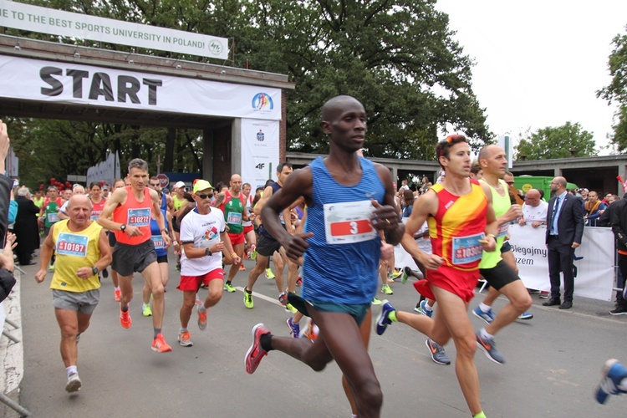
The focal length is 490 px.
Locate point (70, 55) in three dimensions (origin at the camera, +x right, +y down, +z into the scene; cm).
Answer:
(-996, -629, 2006)

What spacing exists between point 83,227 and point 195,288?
1.41m

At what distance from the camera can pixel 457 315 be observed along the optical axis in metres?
3.58

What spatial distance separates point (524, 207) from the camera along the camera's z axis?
9.23 metres

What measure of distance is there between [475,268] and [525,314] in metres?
3.83

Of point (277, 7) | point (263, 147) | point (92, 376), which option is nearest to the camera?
point (92, 376)

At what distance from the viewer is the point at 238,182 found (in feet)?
31.8

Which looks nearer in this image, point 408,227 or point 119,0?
point 408,227

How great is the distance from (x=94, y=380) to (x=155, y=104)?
18.9 m

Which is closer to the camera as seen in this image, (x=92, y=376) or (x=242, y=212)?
(x=92, y=376)

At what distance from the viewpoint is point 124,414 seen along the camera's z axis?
3.90 m

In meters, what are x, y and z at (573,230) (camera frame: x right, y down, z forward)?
(4.15, 0.34, 7.80)

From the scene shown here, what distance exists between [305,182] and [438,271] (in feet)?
4.72

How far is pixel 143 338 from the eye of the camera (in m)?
6.06

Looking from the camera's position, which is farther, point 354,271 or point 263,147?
point 263,147

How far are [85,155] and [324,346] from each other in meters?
52.1

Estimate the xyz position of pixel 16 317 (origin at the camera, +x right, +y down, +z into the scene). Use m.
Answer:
(-4.30, 1.57, 7.07)

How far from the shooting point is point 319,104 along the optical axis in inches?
1210

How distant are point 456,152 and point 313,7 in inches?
1296

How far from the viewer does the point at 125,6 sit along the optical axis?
33844 mm

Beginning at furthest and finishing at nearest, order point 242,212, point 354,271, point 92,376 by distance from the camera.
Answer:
point 242,212
point 92,376
point 354,271

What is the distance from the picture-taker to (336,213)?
9.64 ft

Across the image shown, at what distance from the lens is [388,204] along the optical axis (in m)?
3.20
